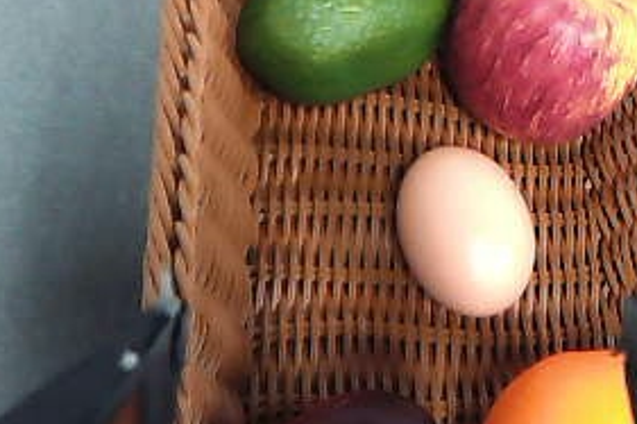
Prompt: Suppose the arm on whichever side of the frame is closer handles the red apple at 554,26. Is that the left-side arm?
Response: no

Prompt: After mirroring the image top-to-bottom, which would appear higher, the egg at 463,218 or the red apple?
Response: the egg

Prompt: Suppose a half-photo thumbnail must exclude the red apple. Which half, right or left, should it show?
Response: left

